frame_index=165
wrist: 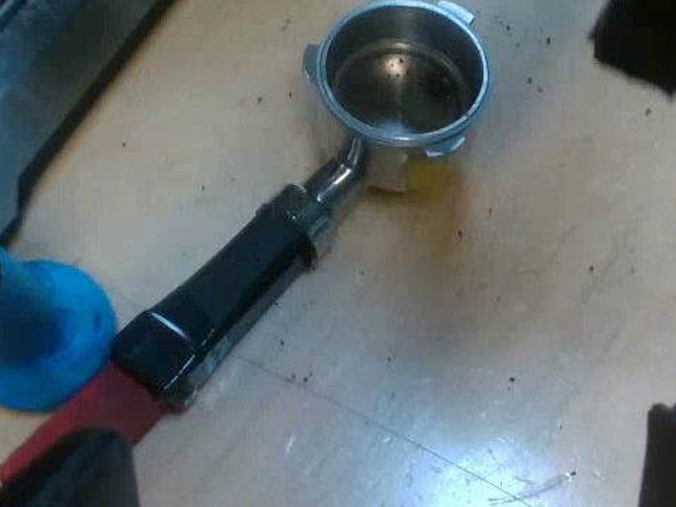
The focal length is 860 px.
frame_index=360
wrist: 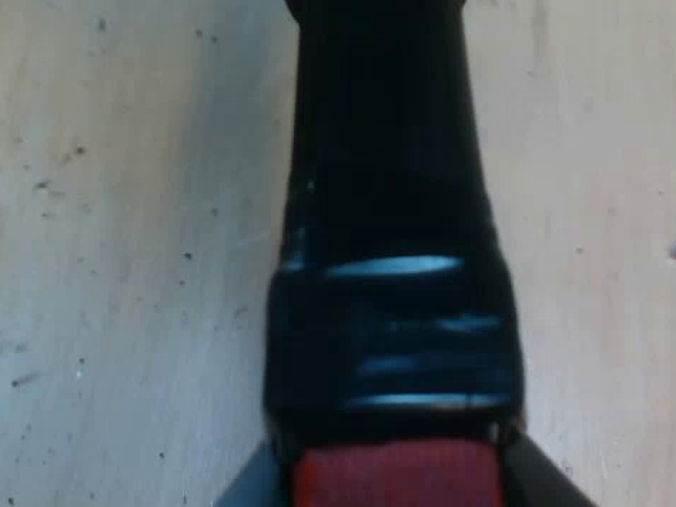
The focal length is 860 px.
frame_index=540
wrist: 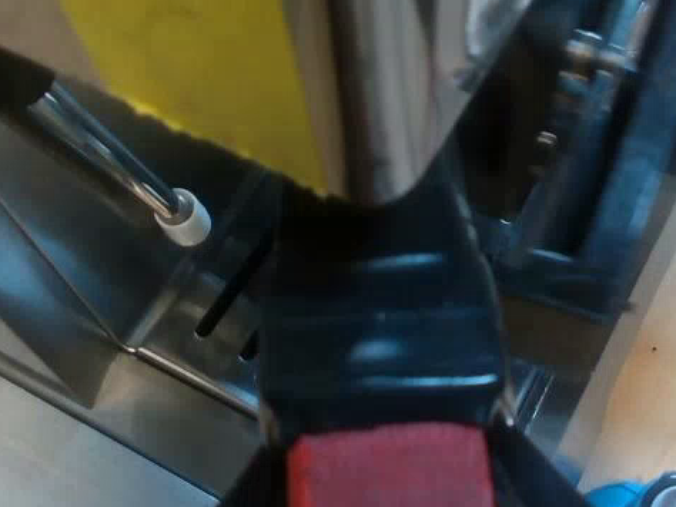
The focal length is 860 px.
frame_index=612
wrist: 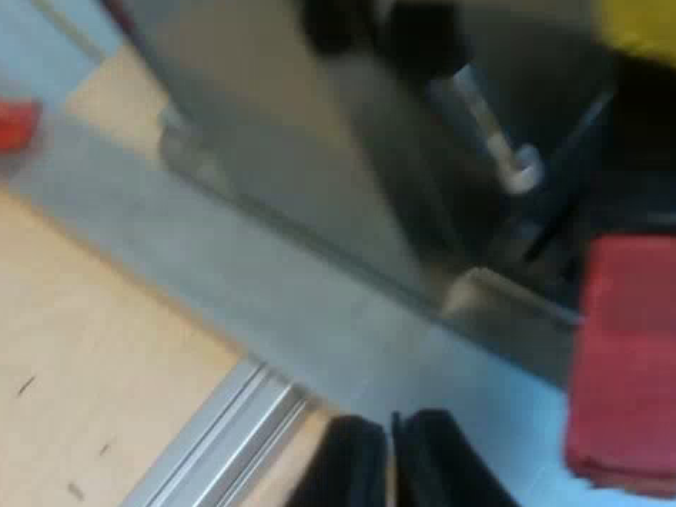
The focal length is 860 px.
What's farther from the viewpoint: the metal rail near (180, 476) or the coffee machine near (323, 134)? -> The metal rail
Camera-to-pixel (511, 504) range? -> Roughly 88 mm
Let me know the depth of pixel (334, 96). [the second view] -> Roughly 102 mm
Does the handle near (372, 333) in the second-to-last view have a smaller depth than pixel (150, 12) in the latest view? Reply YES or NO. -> YES
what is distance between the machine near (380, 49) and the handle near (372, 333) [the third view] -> Roughly 34 mm
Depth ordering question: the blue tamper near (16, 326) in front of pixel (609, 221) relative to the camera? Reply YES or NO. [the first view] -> YES
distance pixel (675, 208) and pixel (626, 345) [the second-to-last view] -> Roughly 49 mm
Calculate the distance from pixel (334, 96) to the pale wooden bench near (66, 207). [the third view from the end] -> Roughly 154 mm
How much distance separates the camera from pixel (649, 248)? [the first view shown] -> Roughly 305 mm
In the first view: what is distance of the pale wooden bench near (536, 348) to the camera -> Roughly 293 mm
